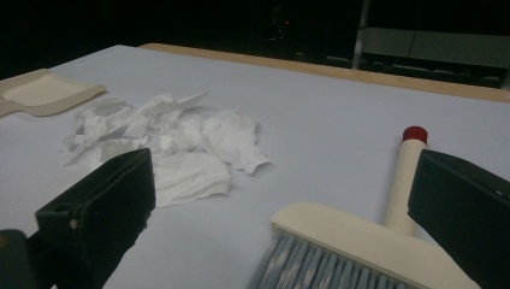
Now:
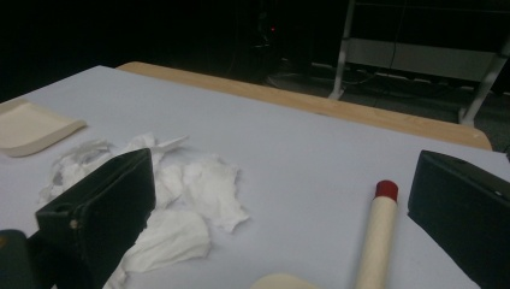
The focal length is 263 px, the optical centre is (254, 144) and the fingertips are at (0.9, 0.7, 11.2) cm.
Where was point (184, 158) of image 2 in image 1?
[203, 115]
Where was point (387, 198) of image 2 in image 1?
[417, 140]
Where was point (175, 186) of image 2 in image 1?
[194, 136]
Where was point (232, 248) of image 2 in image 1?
[253, 188]
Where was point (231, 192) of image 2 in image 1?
[251, 139]
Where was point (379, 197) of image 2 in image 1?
[408, 140]
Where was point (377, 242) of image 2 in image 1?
[407, 178]
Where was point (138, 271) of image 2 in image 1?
[159, 206]
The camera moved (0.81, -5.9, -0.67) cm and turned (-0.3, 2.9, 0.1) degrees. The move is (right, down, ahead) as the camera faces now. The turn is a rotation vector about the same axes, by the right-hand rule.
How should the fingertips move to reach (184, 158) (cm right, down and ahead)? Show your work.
Match in image 1: (203, 115)
Lens distortion: small
With the camera's turn undone = (203, 115) rotated by (0.3, -2.9, -0.1) degrees = (189, 113)
Disparity in y = 113 - 158 = -45 px
Pixels from centre = 113 - 144 = -31 px
Depth = (focal length * move down - pixels from centre * move ahead) / disparity = (263 * (-5.9) - (-31) * (-0.67)) / (-45) = (-1551.7 - 20.77) / (-45) = -1572.47 / (-45) = 34.9 cm
Right of the camera = (x - centre x) * depth / focal length = (184 - 254) * 34.9 / 263 = -9.3 cm
Down from the camera = (y - centre y) * depth / focal length = (158 - 144) * 34.9 / 263 = 1.9 cm
From the fingertips = (right, down, depth) - fingertips = (-9.3, 1.9, 34.9) - (0.9, 0.7, 11.2) = (-10.2, 1.2, 23.7) cm
Between the fingers? no
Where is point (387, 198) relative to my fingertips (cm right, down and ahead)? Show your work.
Match in image 1: (417, 140)
Lens distortion: small
With the camera's turn undone = (417, 140) rotated by (0.3, -2.9, -0.1) degrees = (399, 138)
Disparity in y = 138 - 198 = -60 px
Pixels from centre = 138 - 144 = -6 px
Depth = (focal length * move down - pixels from centre * move ahead) / disparity = (263 * (-5.9) - (-6) * (-0.67)) / (-60) = (-1551.7 - 4.02) / (-60) = -1555.72 / (-60) = 25.9 cm
Right of the camera ≈ 13.3 cm
Down from the camera ≈ 5.3 cm
From the fingertips = (right, down, depth) - fingertips = (13.3, 5.3, 25.9) - (0.9, 0.7, 11.2) = (12.4, 4.6, 14.7) cm
Between the fingers? no
